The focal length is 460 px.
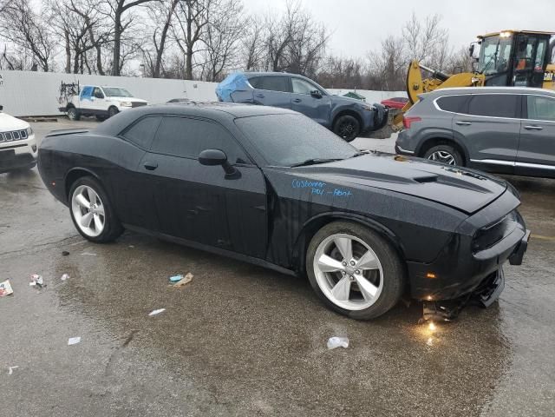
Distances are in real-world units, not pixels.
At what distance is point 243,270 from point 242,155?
109 cm

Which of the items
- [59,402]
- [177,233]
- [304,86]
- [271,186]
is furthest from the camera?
[304,86]

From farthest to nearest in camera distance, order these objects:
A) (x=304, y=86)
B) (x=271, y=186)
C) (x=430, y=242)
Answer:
(x=304, y=86)
(x=271, y=186)
(x=430, y=242)

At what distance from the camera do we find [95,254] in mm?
4660

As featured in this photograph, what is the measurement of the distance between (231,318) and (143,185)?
1651 mm

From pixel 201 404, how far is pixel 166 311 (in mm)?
1166

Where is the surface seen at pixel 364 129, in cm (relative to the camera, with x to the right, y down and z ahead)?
(218, -198, 1150)

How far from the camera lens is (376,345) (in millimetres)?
3004

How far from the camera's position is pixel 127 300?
366cm

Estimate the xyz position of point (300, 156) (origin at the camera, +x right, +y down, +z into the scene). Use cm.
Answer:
(20, -44, 392)

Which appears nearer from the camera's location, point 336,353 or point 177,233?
point 336,353

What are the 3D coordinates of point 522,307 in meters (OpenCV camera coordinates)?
(1.88, 0.76, 3.54)

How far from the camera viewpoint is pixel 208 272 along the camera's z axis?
13.8 feet

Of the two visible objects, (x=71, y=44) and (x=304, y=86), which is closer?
(x=304, y=86)

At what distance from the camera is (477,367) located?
277 centimetres

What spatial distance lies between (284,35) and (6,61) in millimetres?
24232

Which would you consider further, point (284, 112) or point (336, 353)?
point (284, 112)

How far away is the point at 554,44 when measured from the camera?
1331cm

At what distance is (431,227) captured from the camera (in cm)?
289

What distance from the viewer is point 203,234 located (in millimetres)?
3988

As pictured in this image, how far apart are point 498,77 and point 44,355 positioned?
13.4 meters

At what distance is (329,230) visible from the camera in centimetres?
330

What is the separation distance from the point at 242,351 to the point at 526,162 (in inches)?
244
